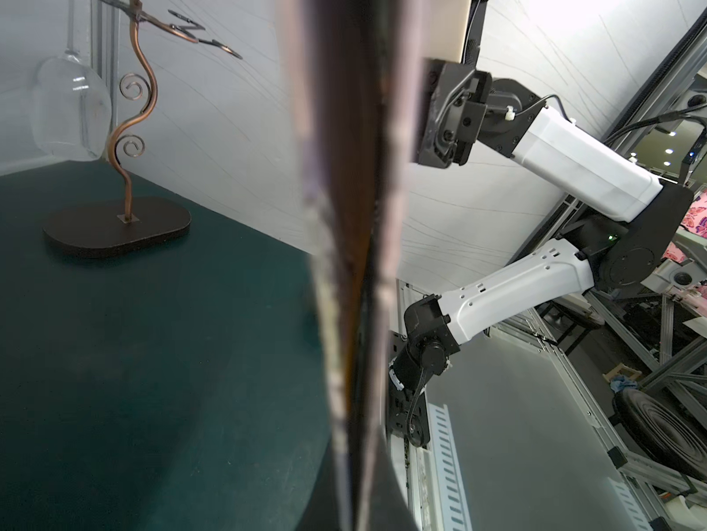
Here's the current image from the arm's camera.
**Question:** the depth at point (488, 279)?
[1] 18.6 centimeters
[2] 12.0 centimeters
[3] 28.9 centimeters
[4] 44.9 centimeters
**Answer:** 4

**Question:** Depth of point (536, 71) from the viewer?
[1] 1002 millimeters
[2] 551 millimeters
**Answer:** 2

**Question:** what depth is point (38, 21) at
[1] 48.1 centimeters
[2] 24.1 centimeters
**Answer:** 1

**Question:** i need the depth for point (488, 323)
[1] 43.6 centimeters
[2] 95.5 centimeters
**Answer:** 1

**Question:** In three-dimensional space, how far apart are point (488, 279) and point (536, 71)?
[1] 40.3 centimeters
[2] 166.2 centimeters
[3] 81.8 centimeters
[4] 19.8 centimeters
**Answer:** 1

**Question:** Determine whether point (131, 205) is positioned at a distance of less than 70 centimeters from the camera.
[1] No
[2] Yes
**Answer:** 2

